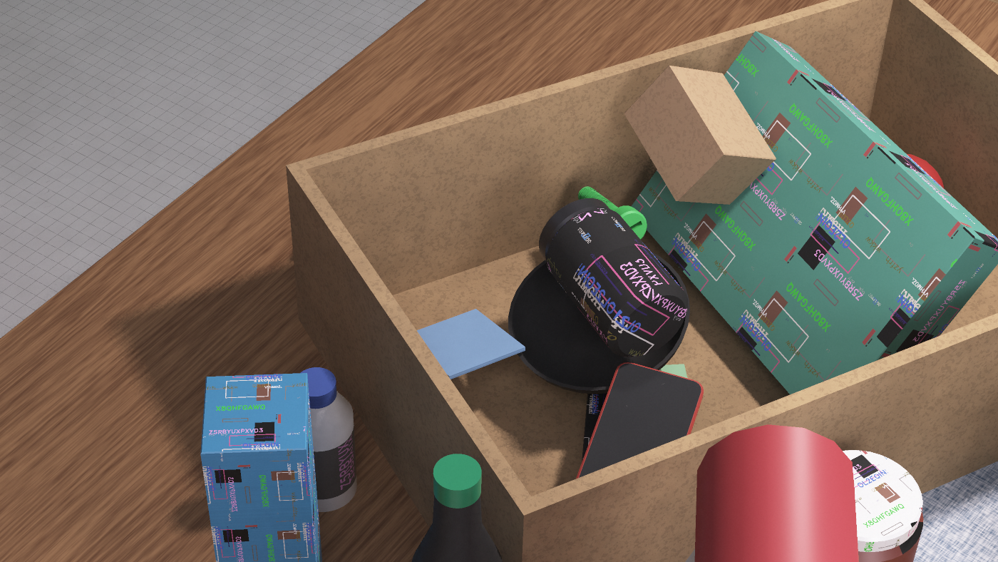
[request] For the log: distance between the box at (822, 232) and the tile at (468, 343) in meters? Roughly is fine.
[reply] 0.3 meters
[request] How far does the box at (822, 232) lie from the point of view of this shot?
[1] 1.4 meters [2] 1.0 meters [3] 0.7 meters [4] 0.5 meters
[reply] 1
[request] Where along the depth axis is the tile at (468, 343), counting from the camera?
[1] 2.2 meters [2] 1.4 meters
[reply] 2
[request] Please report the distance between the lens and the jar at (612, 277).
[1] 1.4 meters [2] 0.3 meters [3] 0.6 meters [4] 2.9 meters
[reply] 1
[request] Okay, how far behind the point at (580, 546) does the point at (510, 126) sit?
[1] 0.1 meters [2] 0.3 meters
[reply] 2
